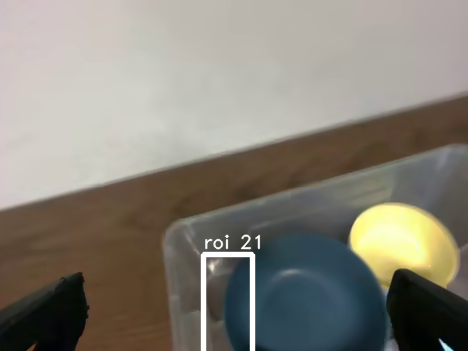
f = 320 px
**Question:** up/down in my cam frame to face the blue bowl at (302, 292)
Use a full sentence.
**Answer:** To point straight at the blue bowl at (302, 292), the robot's hand shifts in its camera picture down.

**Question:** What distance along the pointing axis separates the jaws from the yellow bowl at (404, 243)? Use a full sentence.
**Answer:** The yellow bowl at (404, 243) lies ahead of the gripper tips, along the gripper axis, by 0.253 m.

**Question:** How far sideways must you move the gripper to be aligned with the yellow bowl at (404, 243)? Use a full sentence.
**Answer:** The sideways correction needed to align the end effector with the yellow bowl at (404, 243) is 0.222 m to the right.

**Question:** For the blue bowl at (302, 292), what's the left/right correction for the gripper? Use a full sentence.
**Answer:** The lateral offset of the blue bowl at (302, 292) from the gripper fingertips is 0.088 m to the right.

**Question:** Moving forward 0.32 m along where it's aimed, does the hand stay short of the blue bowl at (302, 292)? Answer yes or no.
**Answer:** No

